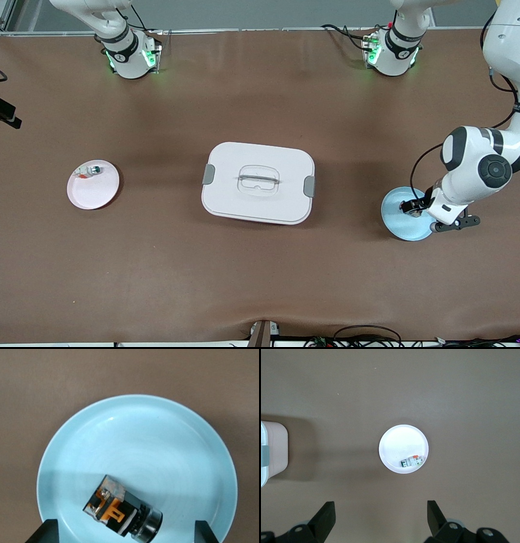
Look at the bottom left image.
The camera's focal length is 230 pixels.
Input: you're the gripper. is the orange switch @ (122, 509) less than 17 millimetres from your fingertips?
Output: no
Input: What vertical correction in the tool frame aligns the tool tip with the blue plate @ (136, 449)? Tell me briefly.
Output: The blue plate @ (136, 449) is 53 millimetres up.
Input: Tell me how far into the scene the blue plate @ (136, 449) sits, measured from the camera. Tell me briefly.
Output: 222 millimetres or so.
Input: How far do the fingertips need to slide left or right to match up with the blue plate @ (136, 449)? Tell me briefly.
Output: That's 6 millimetres to the right.
